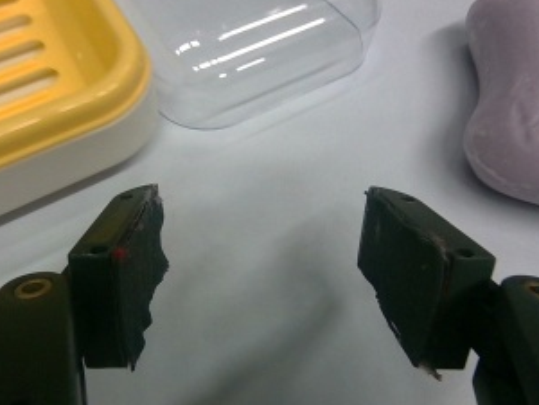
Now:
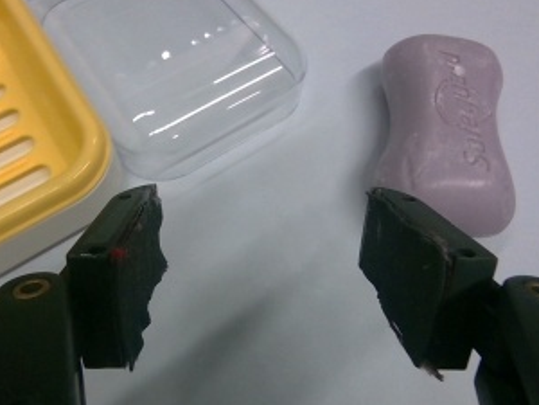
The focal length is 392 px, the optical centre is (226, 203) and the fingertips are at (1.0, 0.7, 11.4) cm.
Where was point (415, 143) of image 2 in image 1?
[528, 88]
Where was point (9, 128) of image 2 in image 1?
[31, 59]
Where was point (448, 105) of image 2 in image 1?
out of view
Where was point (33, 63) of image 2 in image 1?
out of view
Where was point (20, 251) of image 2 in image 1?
[22, 188]
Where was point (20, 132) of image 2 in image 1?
[43, 63]
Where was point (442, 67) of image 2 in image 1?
out of view
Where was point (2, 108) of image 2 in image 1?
[26, 39]
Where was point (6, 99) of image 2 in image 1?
[31, 31]
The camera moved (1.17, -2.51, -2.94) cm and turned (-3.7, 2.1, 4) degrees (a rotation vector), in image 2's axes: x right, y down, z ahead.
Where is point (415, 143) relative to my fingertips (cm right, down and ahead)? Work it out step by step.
In image 1: (528, 88)
Lens distortion: small
With the camera's turn undone = (528, 88) rotated by (3.7, -2.1, -4) degrees = (503, 43)
Parallax in y = 43 - 143 = -100 px
Pixels from centre = 43 - 203 = -160 px
Depth = (focal length · move down - pixels from centre · move ahead) / parallax = (392 · (-2.51) - (-160) · (-2.94)) / (-100) = (-983.92 - 470.4) / (-100) = -1454.32 / (-100) = 14.5 cm
Right of the camera = (x - centre x) · depth / focal length = (415 - 226) · 14.5 / 392 = 7.0 cm
Down from the camera = (y - centre y) · depth / focal length = (143 - 203) · 14.5 / 392 = -2.2 cm
From the fingertips = (right, down, depth) - fingertips = (7.0, -2.2, 14.5) - (1.0, 0.7, 11.4) = (6.0, -2.9, 3.1) cm
Would the fingertips close on that exact spot? no
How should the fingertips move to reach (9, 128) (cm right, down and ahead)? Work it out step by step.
In image 1: (31, 59)
Lens distortion: small
With the camera's turn undone = (31, 59) rotated by (3.7, -2.1, -4) degrees = (-4, 42)
Parallax in y = 42 - 128 = -86 px
Pixels from centre = 42 - 203 = -161 px
Depth = (focal length · move down - pixels from centre · move ahead) / parallax = (392 · (-2.51) - (-161) · (-2.94)) / (-86) = (-983.92 - 473.34) / (-86) = -1457.26 / (-86) = 16.9 cm
Right of the camera = (x - centre x) · depth / focal length = (9 - 226) · 16.9 / 392 = -9.4 cm
Down from the camera = (y - centre y) · depth / focal length = (128 - 203) · 16.9 / 392 = -3.2 cm
From the fingertips = (right, down, depth) - fingertips = (-9.4, -3.2, 16.9) - (1.0, 0.7, 11.4) = (-10.4, -3.9, 5.5) cm
Would the fingertips close on that exact spot? no
